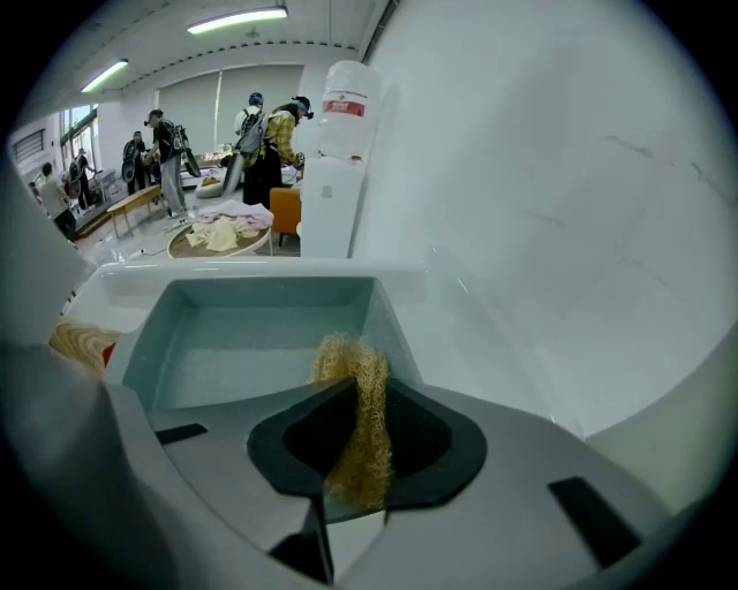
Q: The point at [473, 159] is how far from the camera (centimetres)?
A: ~18.8 centimetres
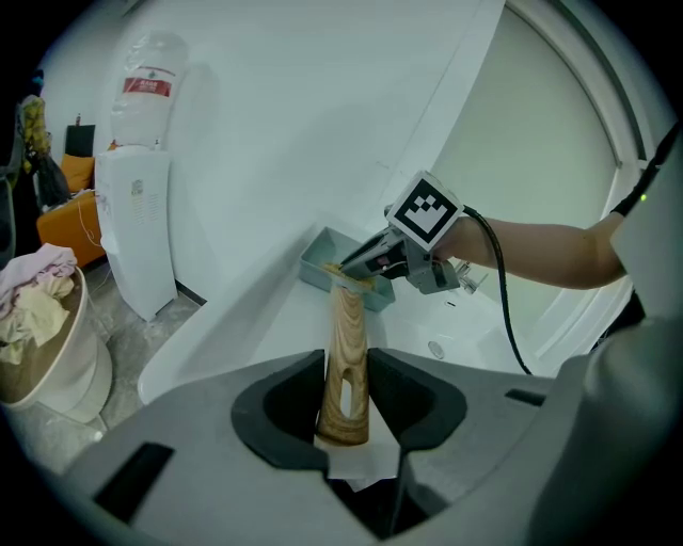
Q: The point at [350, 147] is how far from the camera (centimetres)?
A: ~39.8 centimetres
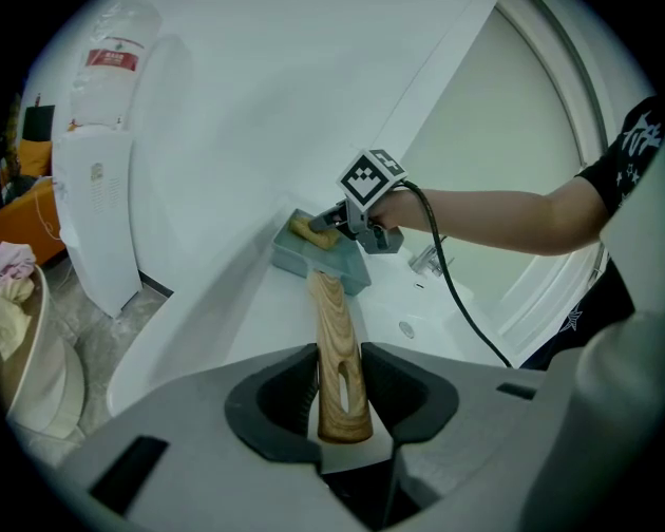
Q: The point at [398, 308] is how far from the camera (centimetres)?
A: ~54.4 centimetres
